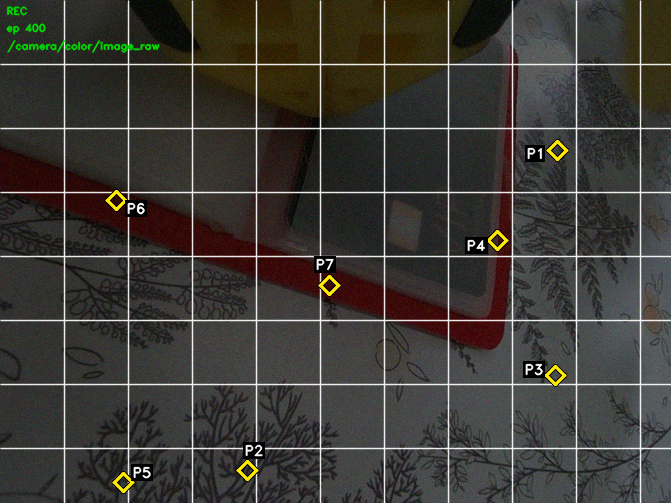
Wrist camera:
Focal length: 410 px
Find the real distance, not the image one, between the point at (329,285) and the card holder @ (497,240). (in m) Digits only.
0.053
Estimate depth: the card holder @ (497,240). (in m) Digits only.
0.111
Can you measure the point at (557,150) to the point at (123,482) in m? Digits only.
0.161
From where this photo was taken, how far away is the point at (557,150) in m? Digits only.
0.149
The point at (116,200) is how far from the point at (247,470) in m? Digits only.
0.055
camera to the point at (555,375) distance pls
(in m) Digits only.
0.123
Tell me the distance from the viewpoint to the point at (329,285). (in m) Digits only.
0.088
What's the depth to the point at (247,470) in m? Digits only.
0.076
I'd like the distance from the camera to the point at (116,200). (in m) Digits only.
0.073
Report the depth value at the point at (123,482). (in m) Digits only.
0.067
